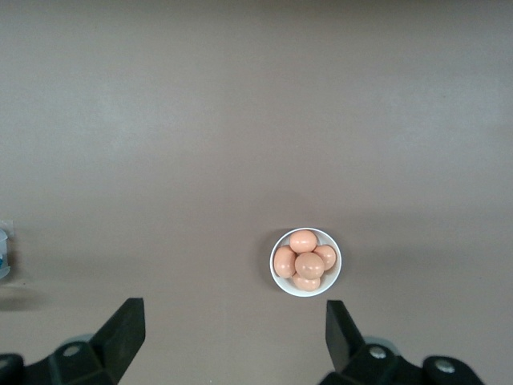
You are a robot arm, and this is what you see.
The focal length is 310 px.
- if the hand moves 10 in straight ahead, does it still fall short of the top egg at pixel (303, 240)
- Yes
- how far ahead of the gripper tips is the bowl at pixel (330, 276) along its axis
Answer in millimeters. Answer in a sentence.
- The approach-axis offset between the TCP and the bowl at pixel (330, 276) is 344 mm.
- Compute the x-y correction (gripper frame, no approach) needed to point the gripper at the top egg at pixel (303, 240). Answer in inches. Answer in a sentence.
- To line the gripper up with the top egg at pixel (303, 240) in its own frame, it should move 3.4 in right and 2.2 in down.
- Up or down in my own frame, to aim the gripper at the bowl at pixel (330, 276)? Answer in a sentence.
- To aim directly at the bowl at pixel (330, 276), the end effector must shift, in its own frame, down.
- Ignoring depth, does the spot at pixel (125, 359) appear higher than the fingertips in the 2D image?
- No.
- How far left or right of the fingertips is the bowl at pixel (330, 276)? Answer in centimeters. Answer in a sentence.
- The lateral offset of the bowl at pixel (330, 276) from the gripper fingertips is 13.5 cm right.
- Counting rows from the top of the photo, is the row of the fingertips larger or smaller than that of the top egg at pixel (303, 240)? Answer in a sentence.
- The row number is larger for the fingertips.
